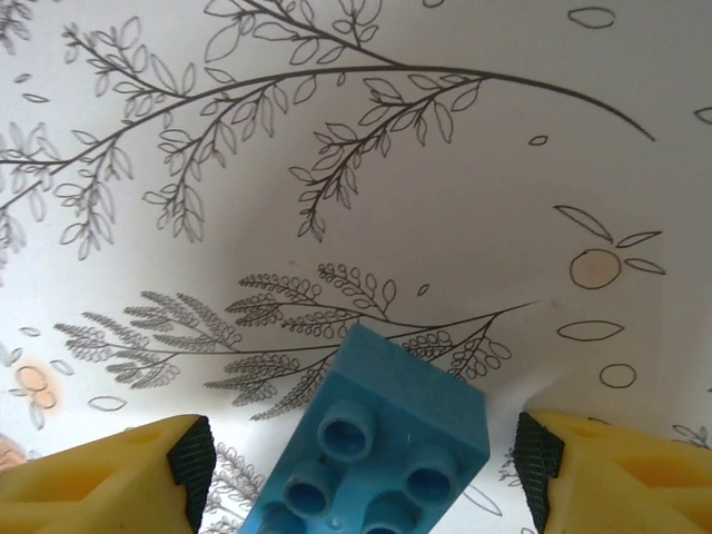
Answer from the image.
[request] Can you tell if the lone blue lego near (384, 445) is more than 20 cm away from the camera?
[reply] no
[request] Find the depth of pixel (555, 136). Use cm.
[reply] 7.4 cm
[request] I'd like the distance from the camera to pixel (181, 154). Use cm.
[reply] 8.8 cm
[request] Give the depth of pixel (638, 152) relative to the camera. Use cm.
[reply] 7.2 cm
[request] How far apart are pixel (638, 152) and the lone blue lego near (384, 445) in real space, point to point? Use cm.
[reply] 6.6 cm
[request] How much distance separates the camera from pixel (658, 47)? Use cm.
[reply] 6.7 cm
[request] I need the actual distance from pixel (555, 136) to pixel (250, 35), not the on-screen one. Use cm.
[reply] 5.7 cm
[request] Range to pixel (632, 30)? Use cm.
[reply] 6.7 cm
